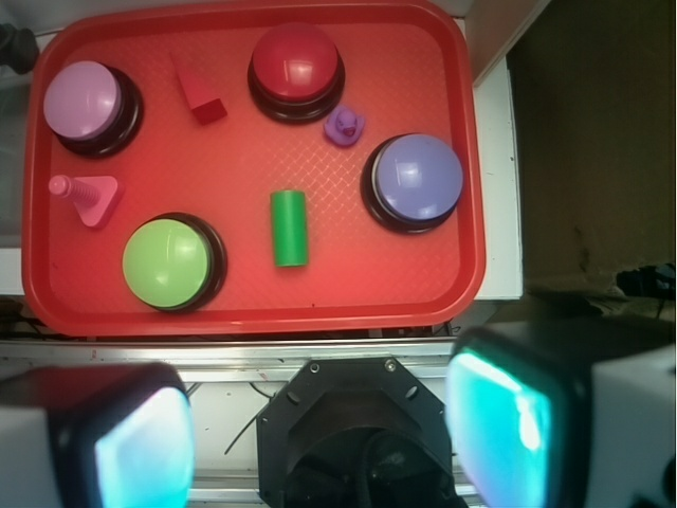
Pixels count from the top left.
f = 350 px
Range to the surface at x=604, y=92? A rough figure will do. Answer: Approximately 284 millimeters.
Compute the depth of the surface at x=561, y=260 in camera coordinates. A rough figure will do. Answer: Approximately 308 millimeters.
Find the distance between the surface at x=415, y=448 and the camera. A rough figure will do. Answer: Approximately 240 millimeters.
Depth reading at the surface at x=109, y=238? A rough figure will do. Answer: Approximately 297 millimeters.
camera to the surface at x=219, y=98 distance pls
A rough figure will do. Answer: Approximately 279 millimeters.
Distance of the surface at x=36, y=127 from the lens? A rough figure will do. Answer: Approximately 288 millimeters.
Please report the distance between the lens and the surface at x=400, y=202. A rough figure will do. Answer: Approximately 272 millimeters.
